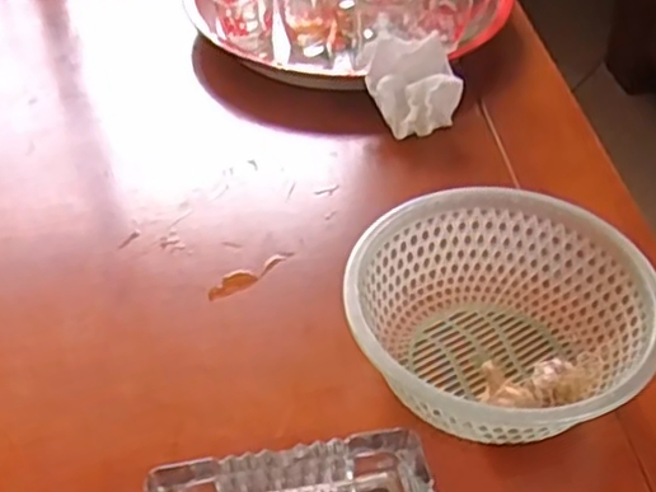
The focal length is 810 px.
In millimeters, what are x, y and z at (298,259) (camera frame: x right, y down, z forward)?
(-21, 12, 582)

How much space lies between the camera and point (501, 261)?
54.8cm

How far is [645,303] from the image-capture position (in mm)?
469

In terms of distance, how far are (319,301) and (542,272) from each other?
0.149m

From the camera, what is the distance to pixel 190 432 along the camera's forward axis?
0.475 m

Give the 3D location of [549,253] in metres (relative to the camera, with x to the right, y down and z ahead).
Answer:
(0.145, 0.007, 0.532)

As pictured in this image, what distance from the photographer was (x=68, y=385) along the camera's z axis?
1.643 ft

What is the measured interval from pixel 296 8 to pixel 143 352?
43.3 centimetres

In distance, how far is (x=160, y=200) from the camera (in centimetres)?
62.9

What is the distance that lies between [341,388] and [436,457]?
0.249 ft

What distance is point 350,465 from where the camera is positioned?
0.436m

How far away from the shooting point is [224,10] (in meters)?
0.765

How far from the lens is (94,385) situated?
50.2cm

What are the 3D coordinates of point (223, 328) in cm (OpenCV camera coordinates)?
(-6.9, 5.7, 53.5)

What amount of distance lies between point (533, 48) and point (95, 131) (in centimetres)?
40.9

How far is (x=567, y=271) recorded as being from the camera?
52.7 cm

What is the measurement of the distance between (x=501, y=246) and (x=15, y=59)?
22.67 inches

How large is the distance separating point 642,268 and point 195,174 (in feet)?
1.129
